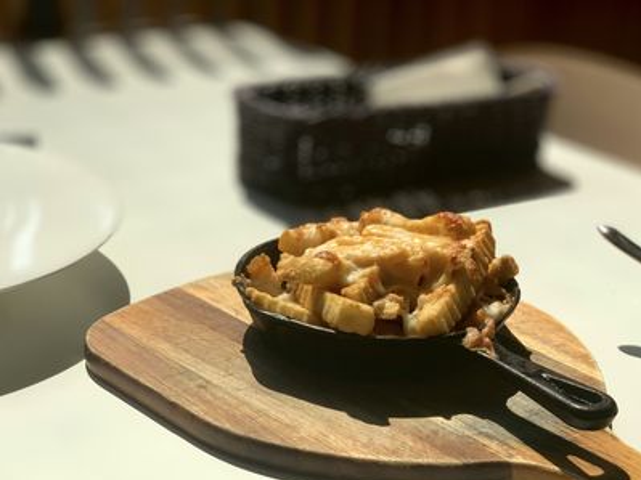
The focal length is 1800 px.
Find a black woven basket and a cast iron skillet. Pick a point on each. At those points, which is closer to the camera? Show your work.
Black woven basket: pixel (379, 140), depth: about 147.1 cm
Cast iron skillet: pixel (428, 355), depth: about 98.3 cm
Depths: 98.3 < 147.1
Closer to the camera: cast iron skillet
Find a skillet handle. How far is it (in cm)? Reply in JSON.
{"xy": [553, 387], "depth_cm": 93.0}
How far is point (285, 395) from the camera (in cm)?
98.5
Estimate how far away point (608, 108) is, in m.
1.96
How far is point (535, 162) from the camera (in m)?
1.61
